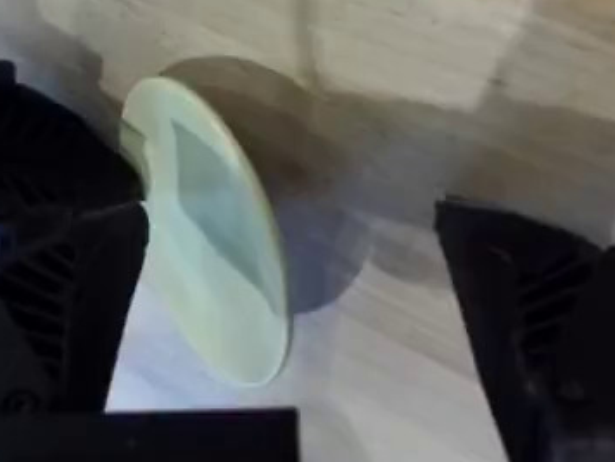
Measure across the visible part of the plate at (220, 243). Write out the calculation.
Physical span ~ 11.2 cm
Edge pixels: (175, 80), (245, 387)
Apparent span = sqrt((245 - 175)**2 + (387 - 80)**2) = 315 px
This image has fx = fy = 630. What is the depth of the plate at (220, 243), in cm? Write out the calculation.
Distance from the camera = focal length * physical span / apparent span = 630 * 11.2 / 315 = 22.4 cm
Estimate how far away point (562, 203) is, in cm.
19.2
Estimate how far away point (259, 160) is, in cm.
23.5
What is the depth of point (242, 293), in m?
0.221
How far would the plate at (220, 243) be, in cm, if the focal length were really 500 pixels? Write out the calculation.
Distance from the camera = focal length * physical span / apparent span = 500 * 11.2 / 315 = 17.8 cm
